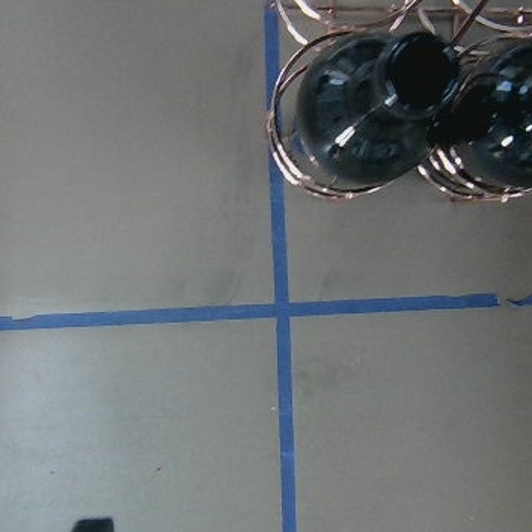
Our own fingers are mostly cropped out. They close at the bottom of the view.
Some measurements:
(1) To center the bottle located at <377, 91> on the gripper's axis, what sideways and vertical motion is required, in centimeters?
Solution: Right by 2.4 centimeters / up by 11.3 centimeters
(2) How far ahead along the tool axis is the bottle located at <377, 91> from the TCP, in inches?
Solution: ~3.6 inches
